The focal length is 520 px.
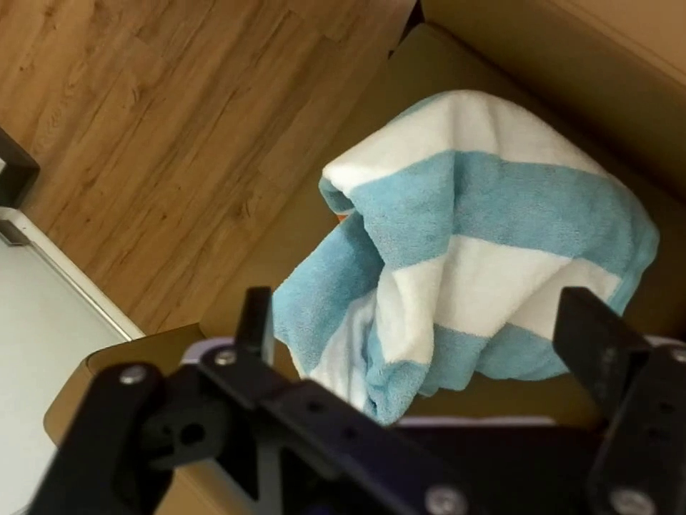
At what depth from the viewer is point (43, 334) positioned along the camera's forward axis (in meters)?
1.16

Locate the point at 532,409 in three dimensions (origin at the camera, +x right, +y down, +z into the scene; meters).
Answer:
(0.231, 0.186, 0.654)

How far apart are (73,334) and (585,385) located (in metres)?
1.28

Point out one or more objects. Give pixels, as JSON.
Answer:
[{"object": "towel", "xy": [503, 200]}]

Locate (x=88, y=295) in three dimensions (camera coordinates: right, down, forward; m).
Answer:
(-0.652, 0.098, 1.319)

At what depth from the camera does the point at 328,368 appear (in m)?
0.50

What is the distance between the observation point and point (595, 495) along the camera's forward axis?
0.07 meters

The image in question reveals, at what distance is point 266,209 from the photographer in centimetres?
120.9

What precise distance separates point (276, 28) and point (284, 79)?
0.382ft

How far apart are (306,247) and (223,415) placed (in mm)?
646

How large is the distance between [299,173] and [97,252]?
58.2 cm

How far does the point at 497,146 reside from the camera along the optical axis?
0.49 meters

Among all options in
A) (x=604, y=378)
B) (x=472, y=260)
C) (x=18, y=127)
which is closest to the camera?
(x=604, y=378)

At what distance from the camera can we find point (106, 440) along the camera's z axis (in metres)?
0.09

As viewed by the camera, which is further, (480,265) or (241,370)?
(480,265)

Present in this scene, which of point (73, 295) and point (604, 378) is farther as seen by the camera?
point (73, 295)

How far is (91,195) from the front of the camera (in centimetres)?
133.5

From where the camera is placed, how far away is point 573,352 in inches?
6.07
